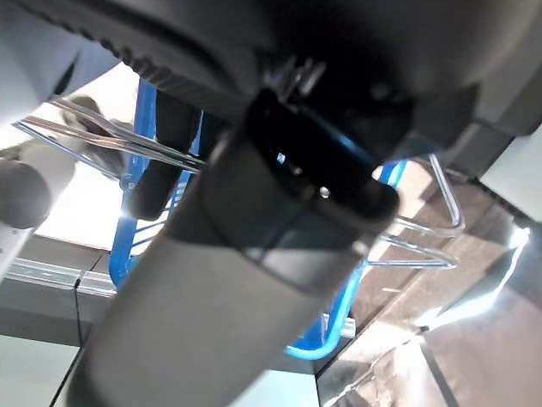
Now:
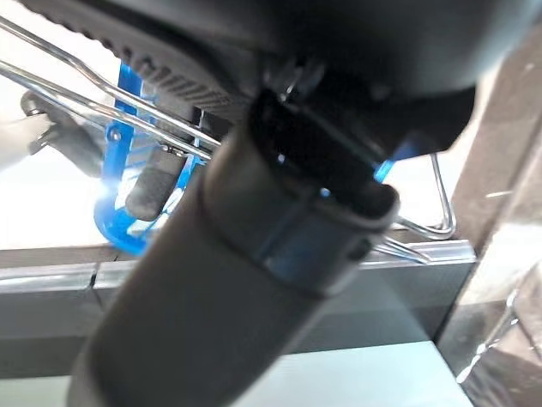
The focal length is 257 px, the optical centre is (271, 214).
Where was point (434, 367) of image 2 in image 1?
[309, 394]
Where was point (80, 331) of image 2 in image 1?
[52, 313]
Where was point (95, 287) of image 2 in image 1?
[78, 289]
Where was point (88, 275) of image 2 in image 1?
[74, 278]
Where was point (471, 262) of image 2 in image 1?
[350, 338]
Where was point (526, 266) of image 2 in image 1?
[388, 347]
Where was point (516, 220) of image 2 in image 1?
[386, 321]
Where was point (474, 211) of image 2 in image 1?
[367, 302]
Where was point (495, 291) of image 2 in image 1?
[364, 356]
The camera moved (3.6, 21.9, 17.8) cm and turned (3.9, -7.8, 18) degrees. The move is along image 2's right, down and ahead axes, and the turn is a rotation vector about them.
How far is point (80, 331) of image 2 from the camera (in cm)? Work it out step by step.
In image 1: (52, 313)
Lens distortion: small
With the camera's turn undone = (52, 313) rotated by (-3.9, 7.8, -18) degrees = (140, 378)
Shift in x = 140 - 80 = 60 px
Pixels from centre = 140 - 271 = -131 px
Depth = (focal length · move right - pixels from centre · move ahead) / shift = (257 · 3.6 - (-131) · 17.8) / 60 = (925.2 - (-2331.8)) / 60 = 3257 / 60 = 54.3 cm
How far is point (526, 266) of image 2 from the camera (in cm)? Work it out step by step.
In image 1: (388, 347)
Lens distortion: small
With the camera's turn undone = (388, 347) rotated by (-3.9, 7.8, -18) degrees = (482, 328)
Shift in y = 328 - 266 = 62 px
Pixels from centre = 328 - 214 = 114 px
Depth = (focal length · move down - pixels from centre · move ahead) / shift = (257 · 21.9 - 114 · 17.8) / 62 = (5628.3 - 2029.2) / 62 = 3599.1 / 62 = 58.0 cm
